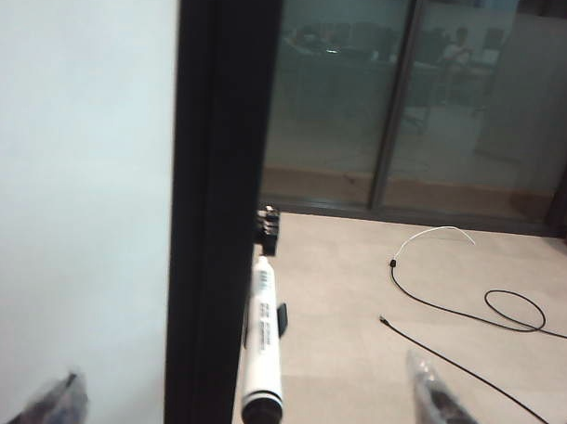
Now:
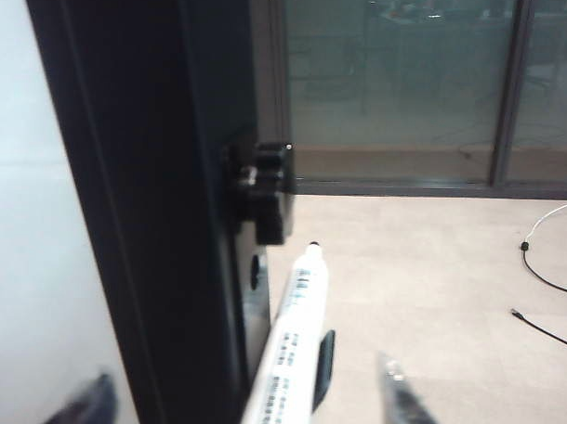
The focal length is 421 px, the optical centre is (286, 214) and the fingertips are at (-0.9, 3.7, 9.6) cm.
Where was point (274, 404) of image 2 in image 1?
[264, 332]
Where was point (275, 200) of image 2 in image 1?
[275, 237]
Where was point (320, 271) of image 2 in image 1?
[271, 272]
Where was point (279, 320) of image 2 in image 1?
[255, 297]
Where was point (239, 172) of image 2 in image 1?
[258, 220]
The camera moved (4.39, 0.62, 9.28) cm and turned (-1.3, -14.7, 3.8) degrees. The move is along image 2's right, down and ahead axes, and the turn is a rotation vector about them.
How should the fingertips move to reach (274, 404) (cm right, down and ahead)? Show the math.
In image 1: (264, 332)
Lens distortion: small
Corrected for the turn = (264, 332) rotated by (1.3, 14.7, -3.8) degrees = (381, 322)
Shift in x = 381 - 274 = 107 px
Pixels from centre = 381 - 286 = 95 px
Depth = (focal length * move right - pixels from centre * move ahead) / shift = (421 * 4.39 - 95 * 9.28) / 107 = (1848.19 - 881.6) / 107 = 966.59 / 107 = 9.0 cm
Right of the camera = (x - centre x) * depth / focal length = (274 - 286) * 9.0 / 421 = -0.3 cm
Down from the camera = (y - centre y) * depth / focal length = (404 - 214) * 9.0 / 421 = 4.1 cm
From the fingertips = (right, down, depth) - fingertips = (-0.3, 4.1, 9.0) - (-0.9, 3.7, 9.6) = (0.6, 0.4, -0.6) cm
Between the fingers? yes
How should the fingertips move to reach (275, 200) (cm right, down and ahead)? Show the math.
In image 1: (275, 237)
Lens distortion: small
Corrected for the turn = (275, 237) rotated by (1.3, 14.7, -3.8) degrees = (386, 225)
Shift in x = 386 - 275 = 111 px
Pixels from centre = 386 - 286 = 100 px
Depth = (focal length * move right - pixels from centre * move ahead) / shift = (421 * 4.39 - 100 * 9.28) / 111 = (1848.19 - 928) / 111 = 920.19 / 111 = 8.3 cm
Right of the camera = (x - centre x) * depth / focal length = (275 - 286) * 8.3 / 421 = -0.2 cm
Down from the camera = (y - centre y) * depth / focal length = (200 - 214) * 8.3 / 421 = -0.3 cm
From the fingertips = (right, down, depth) - fingertips = (-0.2, -0.3, 8.3) - (-0.9, 3.7, 9.6) = (0.7, -4.0, -1.3) cm
Between the fingers? no
